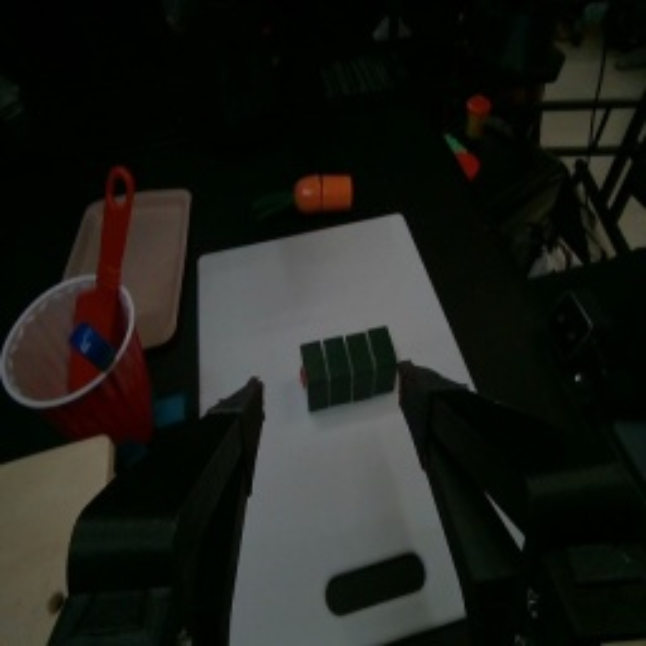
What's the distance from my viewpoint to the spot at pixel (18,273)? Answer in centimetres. roughly 44.8 cm
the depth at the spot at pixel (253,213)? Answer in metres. roughly 0.487 m
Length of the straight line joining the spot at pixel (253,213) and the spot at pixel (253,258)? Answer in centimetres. roughly 6.0 cm
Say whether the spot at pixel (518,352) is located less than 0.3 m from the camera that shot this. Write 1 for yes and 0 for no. 0
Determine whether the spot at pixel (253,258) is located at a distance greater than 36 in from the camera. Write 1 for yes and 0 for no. 0
